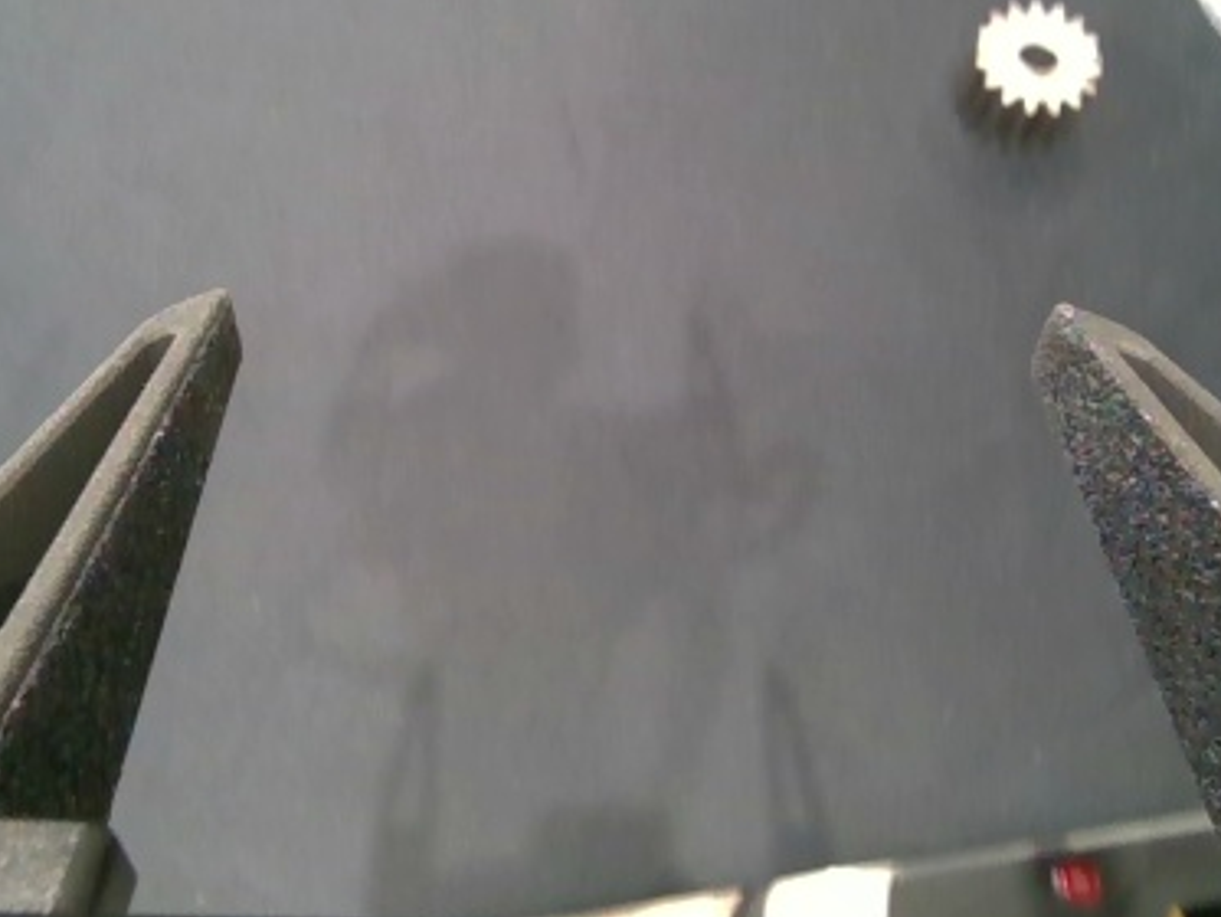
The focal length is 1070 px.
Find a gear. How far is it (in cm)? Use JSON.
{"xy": [1042, 54], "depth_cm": 36.7}
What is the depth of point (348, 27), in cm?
40.3
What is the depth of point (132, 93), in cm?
39.4
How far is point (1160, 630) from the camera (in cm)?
10.0
